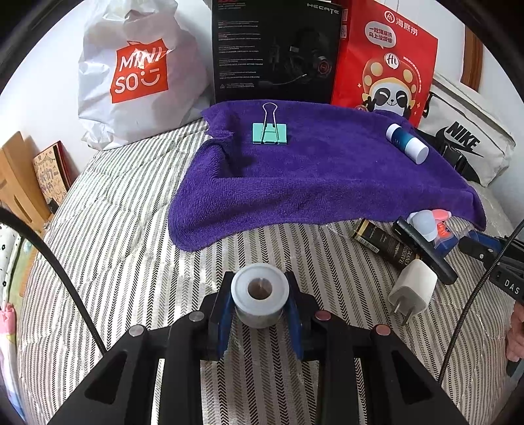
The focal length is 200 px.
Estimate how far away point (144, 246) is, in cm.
14.2
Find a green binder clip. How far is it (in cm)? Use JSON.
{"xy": [270, 131], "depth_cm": 22.3}
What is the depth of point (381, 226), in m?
0.156
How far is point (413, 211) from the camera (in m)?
0.153
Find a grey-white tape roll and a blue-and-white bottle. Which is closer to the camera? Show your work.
Grey-white tape roll: at (260, 294), depth ~ 10.0 cm
Blue-and-white bottle: at (406, 143), depth ~ 23.0 cm
Depths: 10.0 < 23.0
Closer to the camera: grey-white tape roll
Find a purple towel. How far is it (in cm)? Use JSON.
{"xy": [311, 169], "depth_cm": 19.7}
